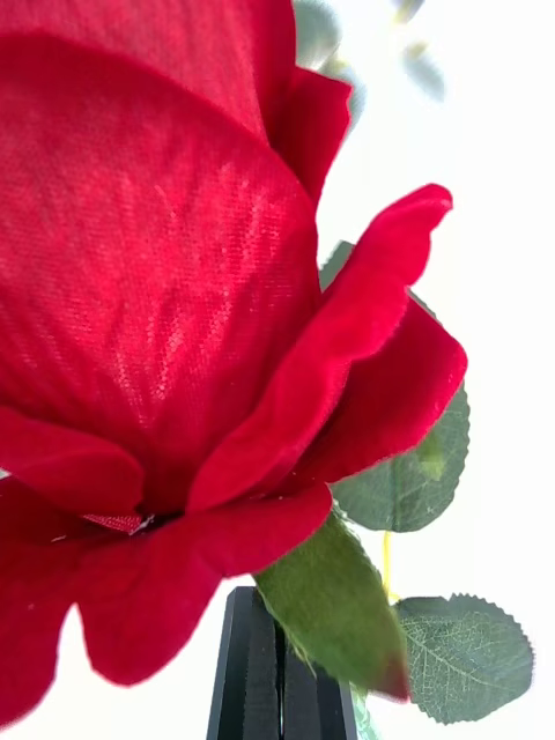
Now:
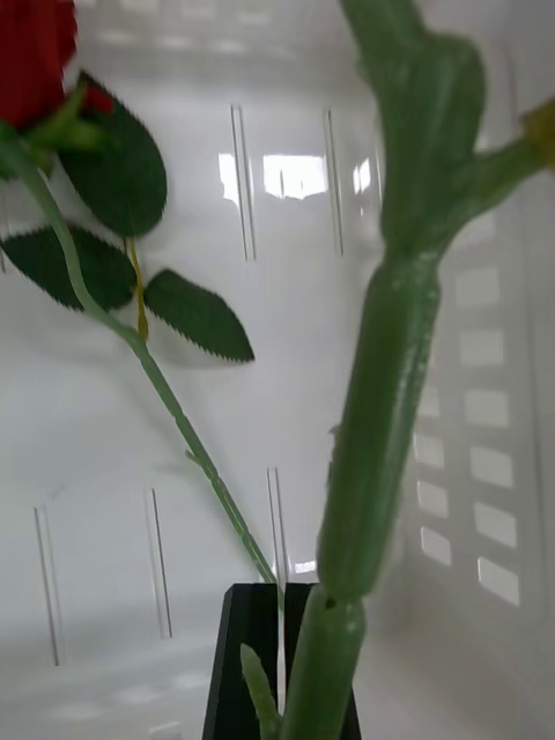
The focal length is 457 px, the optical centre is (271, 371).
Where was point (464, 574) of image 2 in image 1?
out of view
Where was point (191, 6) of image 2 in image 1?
out of view
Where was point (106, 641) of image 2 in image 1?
out of view
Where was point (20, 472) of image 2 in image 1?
out of view
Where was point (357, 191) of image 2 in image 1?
out of view
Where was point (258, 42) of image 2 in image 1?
out of view
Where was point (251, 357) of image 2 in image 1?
out of view
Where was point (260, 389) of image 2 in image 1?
out of view
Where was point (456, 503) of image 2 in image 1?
out of view
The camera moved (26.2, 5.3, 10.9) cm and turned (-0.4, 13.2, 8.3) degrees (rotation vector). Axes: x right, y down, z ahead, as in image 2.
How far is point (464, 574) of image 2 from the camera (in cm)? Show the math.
In image 1: out of view, so can't triangulate
Estimated depth ≈ 20.6 cm
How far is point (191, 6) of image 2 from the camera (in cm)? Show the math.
In image 1: out of view, so can't triangulate
Estimated depth ≈ 19.8 cm
